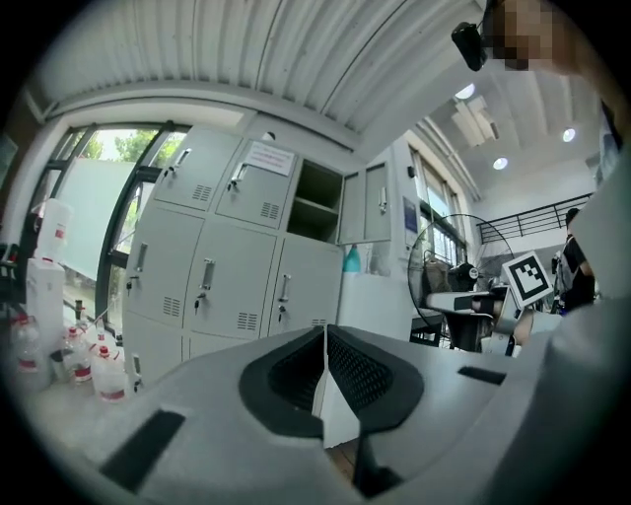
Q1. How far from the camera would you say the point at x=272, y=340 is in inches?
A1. 3.3 inches

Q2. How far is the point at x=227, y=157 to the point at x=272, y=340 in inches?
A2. 30.3 inches

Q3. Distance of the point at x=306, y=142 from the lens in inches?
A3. 50.2 inches

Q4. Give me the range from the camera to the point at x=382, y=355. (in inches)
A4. 2.5 inches

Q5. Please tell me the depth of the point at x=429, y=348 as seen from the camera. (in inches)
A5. 2.5 inches

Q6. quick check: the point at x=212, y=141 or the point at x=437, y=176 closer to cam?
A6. The point at x=212, y=141

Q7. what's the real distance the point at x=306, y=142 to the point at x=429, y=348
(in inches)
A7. 66.2 inches

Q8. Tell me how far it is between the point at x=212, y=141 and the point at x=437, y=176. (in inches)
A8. 220.4 inches

